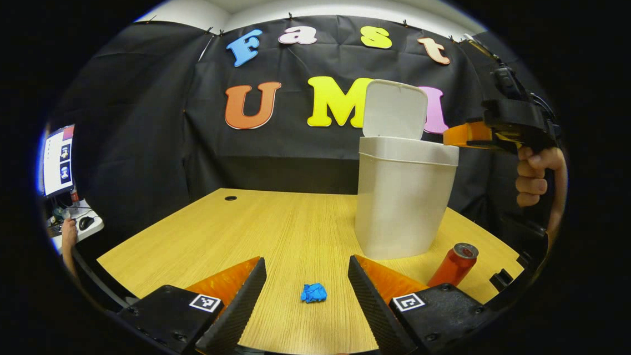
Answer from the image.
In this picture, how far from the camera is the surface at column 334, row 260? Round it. Seen from the camera, the surface at column 334, row 260 lies at a depth of 31 cm.
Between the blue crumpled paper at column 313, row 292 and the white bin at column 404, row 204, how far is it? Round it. The white bin at column 404, row 204 and the blue crumpled paper at column 313, row 292 sit about 22 cm from each other.
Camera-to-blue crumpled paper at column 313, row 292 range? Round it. From the viewpoint of this photo, the blue crumpled paper at column 313, row 292 is 21 cm away.
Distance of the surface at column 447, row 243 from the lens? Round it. The distance from the camera to the surface at column 447, row 243 is 34 cm.
